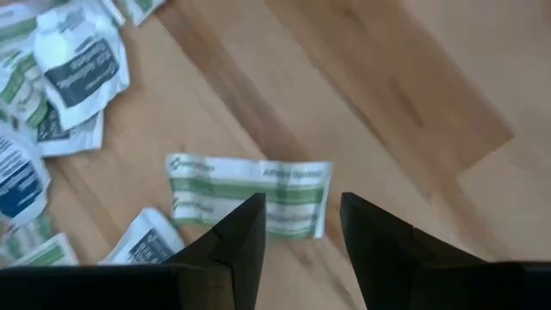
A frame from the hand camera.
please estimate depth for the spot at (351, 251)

~93 millimetres

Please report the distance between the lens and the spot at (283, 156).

~130 millimetres

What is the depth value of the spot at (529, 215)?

~113 millimetres

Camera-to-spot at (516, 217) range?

~114 millimetres

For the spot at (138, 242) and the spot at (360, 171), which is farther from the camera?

the spot at (138, 242)

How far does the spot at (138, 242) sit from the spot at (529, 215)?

~179 millimetres

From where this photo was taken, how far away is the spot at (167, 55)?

~138 millimetres

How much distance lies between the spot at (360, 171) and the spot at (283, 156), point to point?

~35 millimetres

